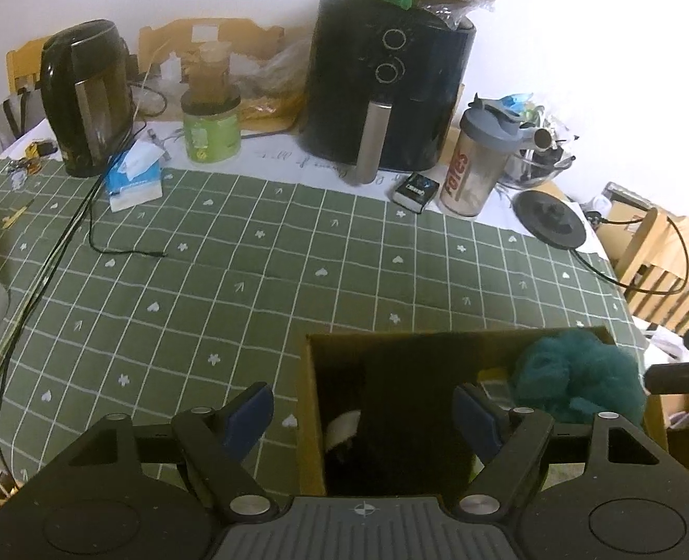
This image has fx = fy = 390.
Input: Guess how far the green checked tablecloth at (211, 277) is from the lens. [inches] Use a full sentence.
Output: The estimated depth of the green checked tablecloth at (211, 277) from the camera is 17.7 in.
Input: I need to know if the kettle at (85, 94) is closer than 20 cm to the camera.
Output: No.
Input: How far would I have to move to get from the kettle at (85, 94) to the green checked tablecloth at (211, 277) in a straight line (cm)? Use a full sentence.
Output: As the crow flies, the kettle at (85, 94) to the green checked tablecloth at (211, 277) is 37.3 cm.
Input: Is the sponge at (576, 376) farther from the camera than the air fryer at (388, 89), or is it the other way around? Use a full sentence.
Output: Out of the sponge at (576, 376) and the air fryer at (388, 89), the one further from the camera is the air fryer.
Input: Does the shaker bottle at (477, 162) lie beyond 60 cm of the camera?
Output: No.
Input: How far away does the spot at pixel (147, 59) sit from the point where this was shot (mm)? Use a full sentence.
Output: Along the camera's viewing axis, the spot at pixel (147, 59) is 767 mm out.
